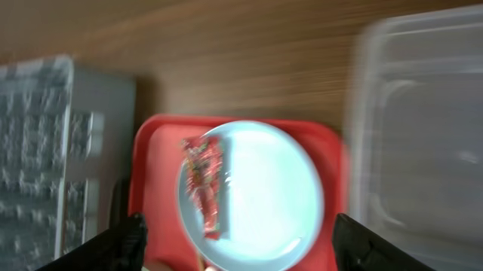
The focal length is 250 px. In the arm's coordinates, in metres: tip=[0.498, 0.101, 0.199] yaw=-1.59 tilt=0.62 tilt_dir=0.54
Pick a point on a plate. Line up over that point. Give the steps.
Plate: at (270, 196)
Going straight down, the gripper lands at: (301, 180)
Offset right in the image ≈ -0.039 m
Offset up in the image ≈ -0.022 m
Image right, in the arm's axes = (cos(yaw), sin(yaw)) = (cos(-1.59), sin(-1.59)) = (-0.019, -1.000)
Image up, in the arm's axes = (-sin(yaw), cos(yaw)) = (1.000, -0.019)
Move = offset right * image right + offset up * image up = -0.039 * (-0.019, -1.000) + (-0.022) * (1.000, -0.019) = (-0.021, 0.039) m
Target = tip + move = (0.498, 0.101) + (-0.021, 0.039) = (0.477, 0.140) m
Length of the move = sqrt((-0.021)^2 + 0.039^2) = 0.044 m
Lined up before the move (within 0.02 m)? 0.044 >= 0.02, so no
